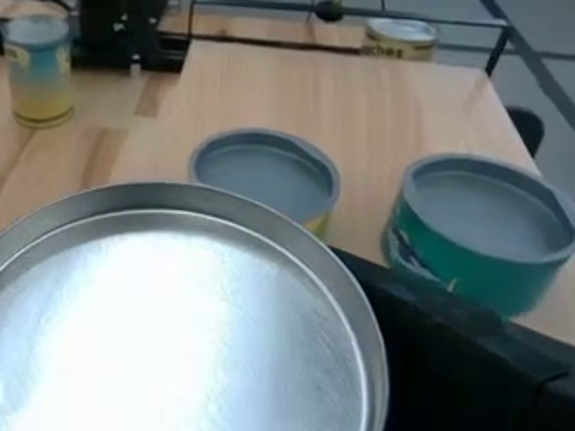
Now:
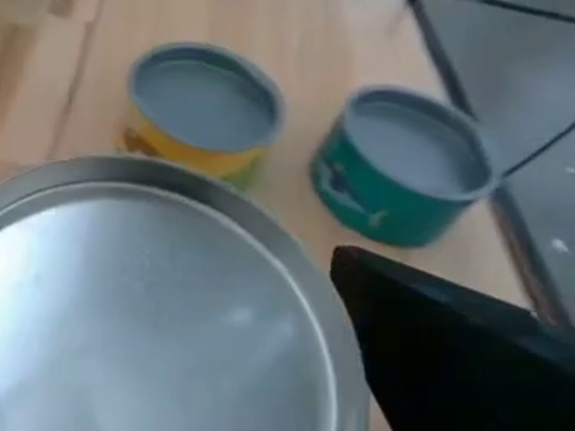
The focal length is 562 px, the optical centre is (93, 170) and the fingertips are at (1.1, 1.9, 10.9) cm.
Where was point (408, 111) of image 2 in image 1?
[482, 178]
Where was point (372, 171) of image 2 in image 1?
[438, 237]
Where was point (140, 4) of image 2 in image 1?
[206, 99]
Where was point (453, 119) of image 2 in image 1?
[528, 182]
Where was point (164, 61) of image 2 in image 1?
[223, 146]
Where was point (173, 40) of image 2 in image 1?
[238, 129]
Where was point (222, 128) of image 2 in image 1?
[279, 202]
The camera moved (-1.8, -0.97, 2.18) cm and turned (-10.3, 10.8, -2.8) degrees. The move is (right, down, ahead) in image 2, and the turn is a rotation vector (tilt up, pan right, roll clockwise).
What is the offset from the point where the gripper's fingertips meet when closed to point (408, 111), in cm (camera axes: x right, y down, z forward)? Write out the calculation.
In image 1: (482, 178)
Lens distortion: small
Corrected for the turn = (482, 178) rotated by (10.3, -10.8, 2.8) degrees = (346, 95)
Shift in x = 346 - 408 = -62 px
Pixels from centre = 346 - 93 = 253 px
Depth = (focal length * move right - pixels from centre * move ahead) / shift = (562 * (-1.8) - 253 * 2.18) / (-62) = (-1011.6 - 551.54) / (-62) = -1563.14 / (-62) = 25.2 cm
Right of the camera ~ 14.3 cm
Down from the camera ~ -2.7 cm
Offset = (right, down, depth) - fingertips = (14.3, -2.7, 25.2) - (1.1, 1.9, 10.9) = (13.2, -4.6, 14.3) cm
Between the fingers? no
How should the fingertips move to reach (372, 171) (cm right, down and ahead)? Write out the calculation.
In image 1: (438, 237)
Lens distortion: small
Corrected for the turn = (438, 237) rotated by (10.3, -10.8, 2.8) degrees = (303, 147)
Shift in x = 303 - 372 = -69 px
Pixels from centre = 303 - 93 = 210 px
Depth = (focal length * move right - pixels from centre * move ahead) / shift = (562 * (-1.8) - 210 * 2.18) / (-69) = (-1011.6 - 457.8) / (-69) = -1469.4 / (-69) = 21.3 cm
Right of the camera = (x - centre x) * depth / focal length = (372 - 93) * 21.3 / 562 = 10.6 cm
Down from the camera = (y - centre y) * depth / focal length = (171 - 170) * 21.3 / 562 = 0.0 cm
Offset = (right, down, depth) - fingertips = (10.6, 0.0, 21.3) - (1.1, 1.9, 10.9) = (9.5, -1.9, 10.4) cm
Between the fingers? no
